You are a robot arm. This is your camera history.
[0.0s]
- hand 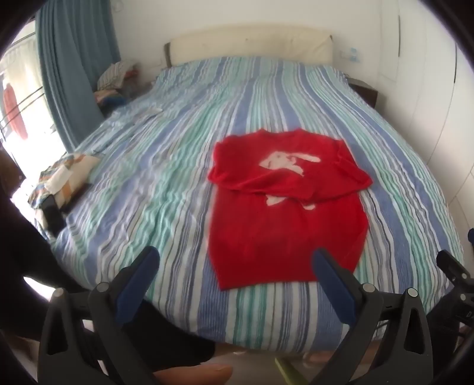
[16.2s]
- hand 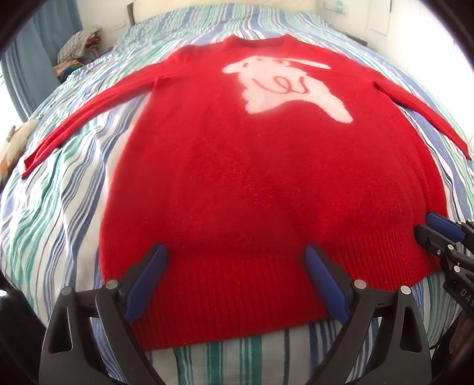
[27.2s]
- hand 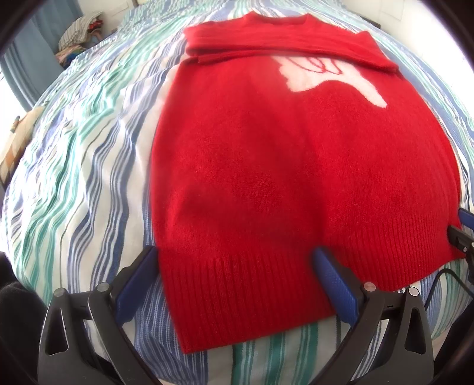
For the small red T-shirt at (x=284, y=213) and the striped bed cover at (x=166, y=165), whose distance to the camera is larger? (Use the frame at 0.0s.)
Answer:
The striped bed cover.
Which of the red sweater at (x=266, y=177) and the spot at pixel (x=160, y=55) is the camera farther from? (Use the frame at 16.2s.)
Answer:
The spot at pixel (x=160, y=55).
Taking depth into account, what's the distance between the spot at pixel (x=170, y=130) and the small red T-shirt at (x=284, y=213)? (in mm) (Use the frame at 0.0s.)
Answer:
569 mm.
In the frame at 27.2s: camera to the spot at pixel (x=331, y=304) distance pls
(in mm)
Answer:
74 mm.
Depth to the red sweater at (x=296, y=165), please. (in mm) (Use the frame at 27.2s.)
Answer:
106 mm.
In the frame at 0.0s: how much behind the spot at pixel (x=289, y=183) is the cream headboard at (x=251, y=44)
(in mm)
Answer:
821 mm.
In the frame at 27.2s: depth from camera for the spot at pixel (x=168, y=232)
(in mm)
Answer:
98 mm.
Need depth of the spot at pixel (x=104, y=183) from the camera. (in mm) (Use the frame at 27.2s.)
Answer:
116 mm.
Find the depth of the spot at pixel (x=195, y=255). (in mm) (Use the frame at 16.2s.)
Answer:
97 mm.
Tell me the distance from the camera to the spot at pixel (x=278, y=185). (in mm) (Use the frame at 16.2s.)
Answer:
114 mm.
